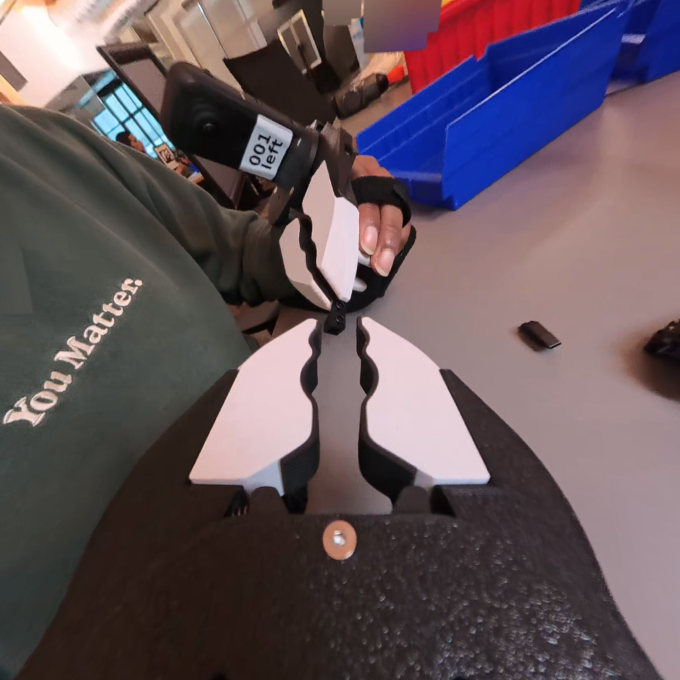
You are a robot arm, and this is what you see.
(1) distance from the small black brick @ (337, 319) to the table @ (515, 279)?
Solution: 20.7cm
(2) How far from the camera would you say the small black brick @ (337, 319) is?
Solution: Roughly 14.7cm.
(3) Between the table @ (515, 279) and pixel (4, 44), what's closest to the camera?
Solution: The table @ (515, 279) is in front.
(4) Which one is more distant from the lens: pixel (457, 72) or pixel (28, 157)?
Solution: The more distant is pixel (457, 72).
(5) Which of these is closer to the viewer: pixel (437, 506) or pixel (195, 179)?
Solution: Pixel (437, 506) is in front.
